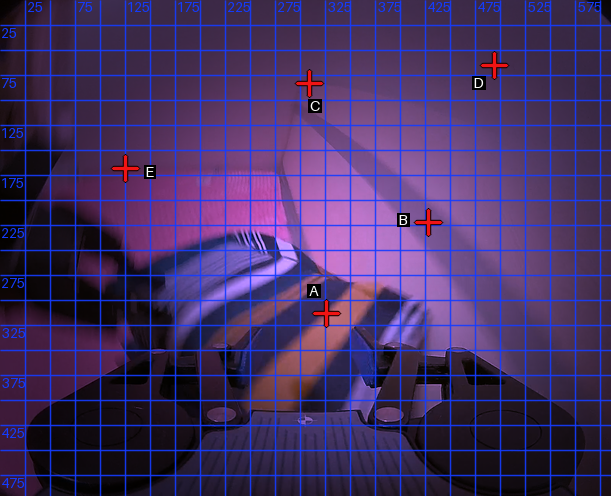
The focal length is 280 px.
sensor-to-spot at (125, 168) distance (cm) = 130.9
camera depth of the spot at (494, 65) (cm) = 19.1
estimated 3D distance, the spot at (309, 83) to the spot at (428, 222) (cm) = 104.5
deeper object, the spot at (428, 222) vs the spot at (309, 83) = spot at (309, 83)
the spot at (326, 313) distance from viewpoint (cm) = 27.7
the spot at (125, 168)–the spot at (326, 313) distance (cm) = 158.5
